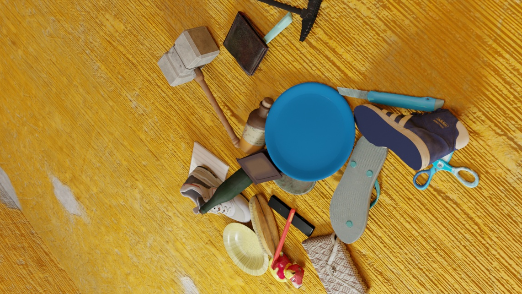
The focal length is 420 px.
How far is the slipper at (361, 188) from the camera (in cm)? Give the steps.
Edges: (370, 142), (340, 240)
Actual span across the line of sight ≈ 23.3 cm
Apparent span = √((370 - 340)² + (240 - 142)²) = 102 px
Depth = focal length · actual span / apparent span = 420 · 23.3 / 102 = 95.9 cm
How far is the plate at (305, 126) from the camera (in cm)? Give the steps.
Edges: (310, 82), (310, 181)
Actual span across the line of sight ≈ 22.8 cm
Apparent span = 181 - 82 = 99 px
Depth = focal length · actual span / apparent span = 420 · 22.8 / 99 = 96.7 cm
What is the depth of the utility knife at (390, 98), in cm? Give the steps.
Edges: (340, 94), (443, 105)
Actual span across the line of sight ≈ 20.9 cm
Apparent span = √((443 - 340)² + (105 - 94)²) = 104 px
Depth = focal length · actual span / apparent span = 420 · 20.9 / 104 = 84.4 cm
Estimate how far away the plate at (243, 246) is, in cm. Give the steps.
Edges: (230, 223), (260, 275)
Actual span across the line of sight ≈ 18.7 cm
Apparent span = √((260 - 230)² + (275 - 223)²) = 60 px
Depth = focal length · actual span / apparent span = 420 · 18.7 / 60 = 130.9 cm
